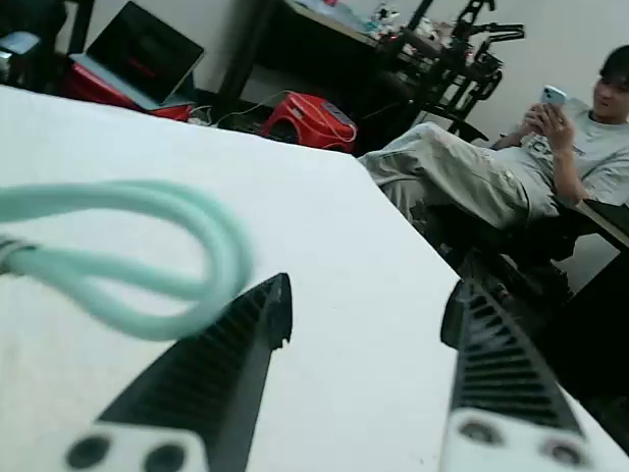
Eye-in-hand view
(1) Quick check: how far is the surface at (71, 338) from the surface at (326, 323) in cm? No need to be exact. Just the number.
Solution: 17
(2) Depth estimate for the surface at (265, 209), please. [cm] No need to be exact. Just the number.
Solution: 43
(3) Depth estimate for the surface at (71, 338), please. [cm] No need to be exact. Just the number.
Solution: 25
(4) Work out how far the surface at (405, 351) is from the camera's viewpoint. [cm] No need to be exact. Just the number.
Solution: 36
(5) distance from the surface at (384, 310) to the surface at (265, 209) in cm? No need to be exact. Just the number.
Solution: 14
